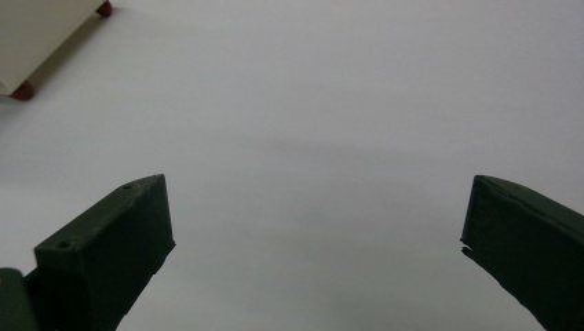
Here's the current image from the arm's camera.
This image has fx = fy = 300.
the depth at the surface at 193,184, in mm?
184 millimeters.
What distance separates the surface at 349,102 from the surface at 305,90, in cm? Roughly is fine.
3 centimeters.
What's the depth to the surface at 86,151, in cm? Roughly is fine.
21 centimeters.
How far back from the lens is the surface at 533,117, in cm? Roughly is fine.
19 centimeters.
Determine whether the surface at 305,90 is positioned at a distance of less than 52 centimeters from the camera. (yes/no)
Yes.
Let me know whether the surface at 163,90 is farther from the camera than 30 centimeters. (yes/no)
No.
